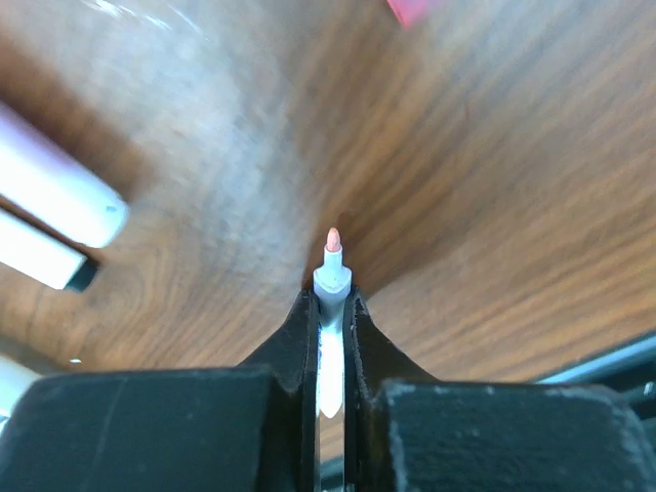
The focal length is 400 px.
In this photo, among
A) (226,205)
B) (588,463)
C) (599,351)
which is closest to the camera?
(588,463)

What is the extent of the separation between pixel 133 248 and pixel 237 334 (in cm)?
5.5

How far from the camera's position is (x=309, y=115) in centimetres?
10.2

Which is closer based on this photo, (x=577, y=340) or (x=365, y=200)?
(x=365, y=200)

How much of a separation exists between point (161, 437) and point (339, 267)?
10.2 cm

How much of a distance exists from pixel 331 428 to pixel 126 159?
18.6 centimetres

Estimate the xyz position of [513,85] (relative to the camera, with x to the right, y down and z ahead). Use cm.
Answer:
(4.2, -4.0, 9.5)

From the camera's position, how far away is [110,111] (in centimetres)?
10.3

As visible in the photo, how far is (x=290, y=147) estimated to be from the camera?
0.356 feet

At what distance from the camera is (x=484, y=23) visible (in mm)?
86

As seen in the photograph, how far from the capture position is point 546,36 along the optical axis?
8.7cm

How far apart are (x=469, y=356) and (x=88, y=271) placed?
0.15 meters

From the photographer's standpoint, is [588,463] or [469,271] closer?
[588,463]

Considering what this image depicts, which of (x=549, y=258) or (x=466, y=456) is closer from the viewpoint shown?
(x=466, y=456)

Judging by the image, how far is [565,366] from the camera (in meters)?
0.18

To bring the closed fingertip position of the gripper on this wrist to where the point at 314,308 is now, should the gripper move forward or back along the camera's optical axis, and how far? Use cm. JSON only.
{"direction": "back", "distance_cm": 2.4}

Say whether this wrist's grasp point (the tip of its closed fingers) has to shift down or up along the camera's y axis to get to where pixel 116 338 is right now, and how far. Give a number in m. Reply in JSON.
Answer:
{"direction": "down", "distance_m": 0.020}

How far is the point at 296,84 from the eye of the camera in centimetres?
9.7

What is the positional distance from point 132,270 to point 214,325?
3.9 cm

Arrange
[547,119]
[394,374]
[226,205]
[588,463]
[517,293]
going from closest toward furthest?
[588,463] → [394,374] → [547,119] → [226,205] → [517,293]

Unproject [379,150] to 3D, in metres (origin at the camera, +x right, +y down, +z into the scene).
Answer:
(0.012, -0.027, 0.108)

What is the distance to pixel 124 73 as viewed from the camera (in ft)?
0.32

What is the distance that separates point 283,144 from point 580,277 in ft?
0.36

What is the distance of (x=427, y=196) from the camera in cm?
11.8

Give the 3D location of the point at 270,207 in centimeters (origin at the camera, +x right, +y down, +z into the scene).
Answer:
(-2.0, -1.4, 12.3)

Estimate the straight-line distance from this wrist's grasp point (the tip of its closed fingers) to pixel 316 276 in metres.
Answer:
0.02

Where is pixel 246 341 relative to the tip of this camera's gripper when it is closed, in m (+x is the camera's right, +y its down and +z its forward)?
(-0.037, 0.020, 0.023)
